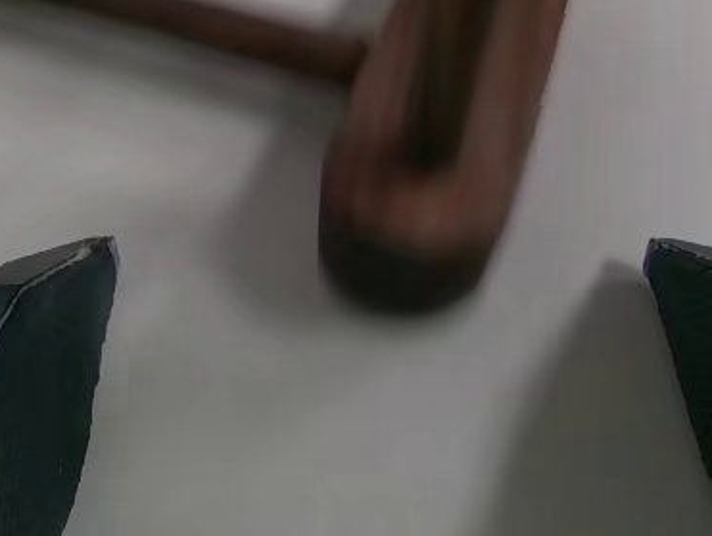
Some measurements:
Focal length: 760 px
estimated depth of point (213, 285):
10.2 cm
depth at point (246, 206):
10.8 cm
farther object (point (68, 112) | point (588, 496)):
point (68, 112)
